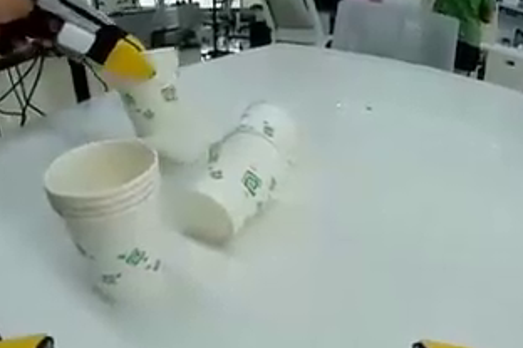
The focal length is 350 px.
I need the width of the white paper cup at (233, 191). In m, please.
0.056 m
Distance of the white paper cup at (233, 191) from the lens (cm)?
27.3 cm
